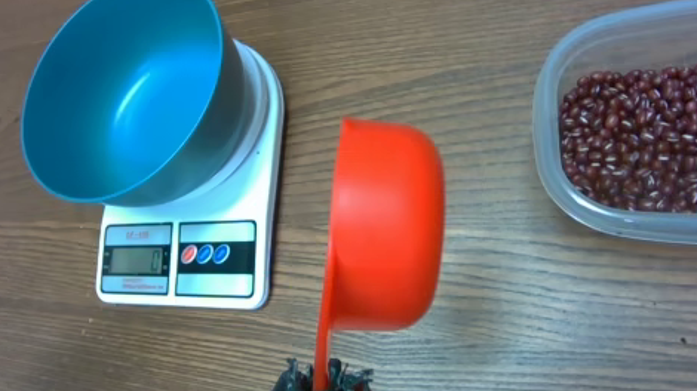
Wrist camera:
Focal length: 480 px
Let me know the depth of the spot at (x=298, y=99).
1: 39.1 cm
2: 18.6 cm
1
the spot at (x=70, y=288) further from lens than the spot at (x=524, y=208)
1: Yes
2: No
1
I'd like the distance from the camera to the spot at (x=135, y=385).
1: 35.6 cm
2: 16.0 cm
3: 23.8 cm
1
For this image, determine the depth of the spot at (x=490, y=102).
1: 71.5 cm
2: 33.8 cm
3: 150.9 cm
2
